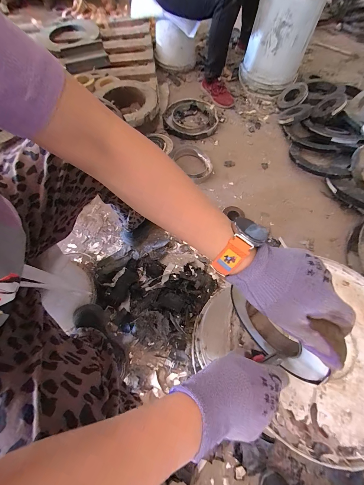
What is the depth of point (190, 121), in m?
1.05
